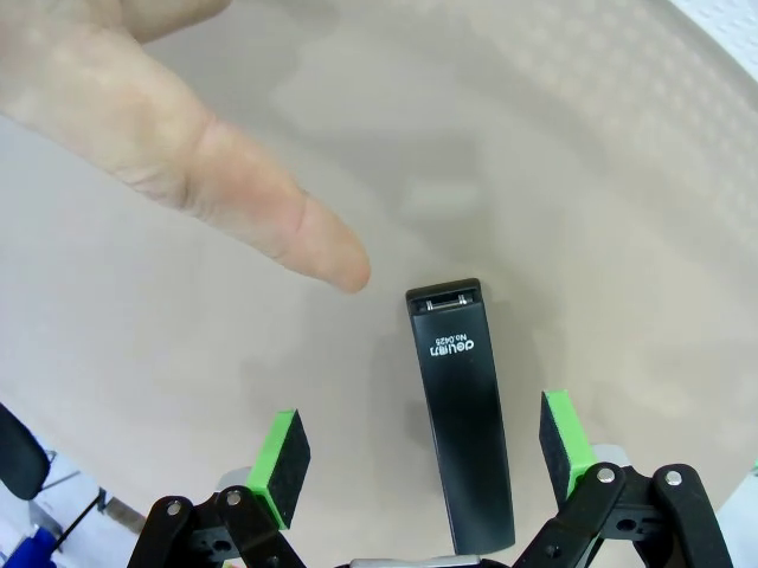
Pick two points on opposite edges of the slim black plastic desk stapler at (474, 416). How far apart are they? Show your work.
Real size ~ 2.8 cm
Edges: (431, 425), (502, 411)
Size in pixels = sqrt((502 - 431)**2 + (425 - 411)**2) = 72 px
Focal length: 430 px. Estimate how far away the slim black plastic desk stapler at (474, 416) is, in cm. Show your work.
Distance from the camera = focal length * real size / size in pixels = 430 * 2.8 / 72 = 16.7 cm
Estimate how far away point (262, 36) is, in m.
0.17
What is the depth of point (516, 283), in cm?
18.5
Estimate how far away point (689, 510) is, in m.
0.07
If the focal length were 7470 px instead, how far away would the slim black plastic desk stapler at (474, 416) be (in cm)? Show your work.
Distance from the camera = focal length * real size / size in pixels = 7470 * 2.8 / 72 = 290.5 cm
